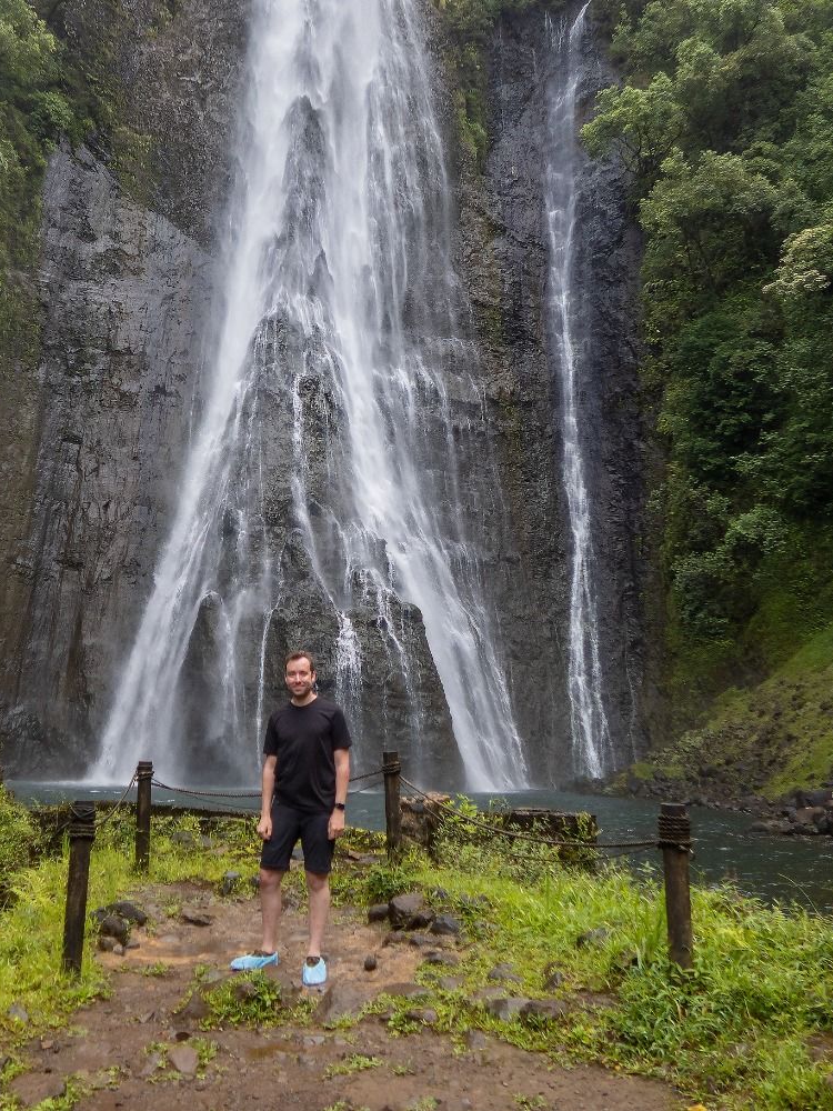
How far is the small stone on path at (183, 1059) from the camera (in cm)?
377.0
